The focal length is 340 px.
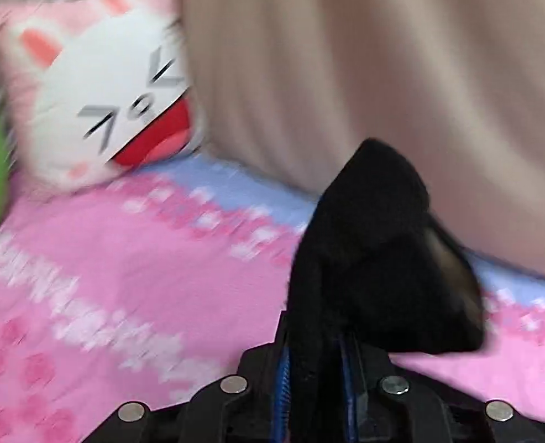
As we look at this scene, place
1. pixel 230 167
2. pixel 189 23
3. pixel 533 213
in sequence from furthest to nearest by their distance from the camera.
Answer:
1. pixel 230 167
2. pixel 189 23
3. pixel 533 213

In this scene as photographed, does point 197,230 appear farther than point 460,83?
Yes

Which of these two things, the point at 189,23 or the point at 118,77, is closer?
the point at 118,77

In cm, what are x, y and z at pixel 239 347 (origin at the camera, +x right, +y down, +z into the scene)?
(-3.7, 13.2, 34.2)

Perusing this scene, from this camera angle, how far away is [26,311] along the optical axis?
0.296 meters

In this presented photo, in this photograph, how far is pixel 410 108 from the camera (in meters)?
0.448

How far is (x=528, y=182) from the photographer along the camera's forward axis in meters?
0.420

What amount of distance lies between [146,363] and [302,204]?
42.5cm

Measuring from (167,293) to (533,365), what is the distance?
53.9 centimetres

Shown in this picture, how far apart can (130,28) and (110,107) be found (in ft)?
0.452

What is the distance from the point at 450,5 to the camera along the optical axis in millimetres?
335

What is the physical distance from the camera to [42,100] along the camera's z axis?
1.339 feet

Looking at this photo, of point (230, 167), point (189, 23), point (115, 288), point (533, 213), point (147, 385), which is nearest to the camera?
point (147, 385)

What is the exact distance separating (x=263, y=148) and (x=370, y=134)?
0.204 meters

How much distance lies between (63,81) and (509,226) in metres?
0.764

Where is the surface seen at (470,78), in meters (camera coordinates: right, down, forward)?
(0.264, -0.201, 0.378)

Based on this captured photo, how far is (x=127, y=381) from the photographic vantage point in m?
0.273

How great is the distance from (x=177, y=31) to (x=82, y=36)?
189 mm

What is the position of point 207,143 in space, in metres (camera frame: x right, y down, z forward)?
(-0.137, -0.161, 0.689)

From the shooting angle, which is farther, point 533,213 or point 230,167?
point 230,167

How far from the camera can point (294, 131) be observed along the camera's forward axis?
22.56 inches

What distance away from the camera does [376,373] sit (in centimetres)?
8.1

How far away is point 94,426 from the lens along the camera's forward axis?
0.734 ft
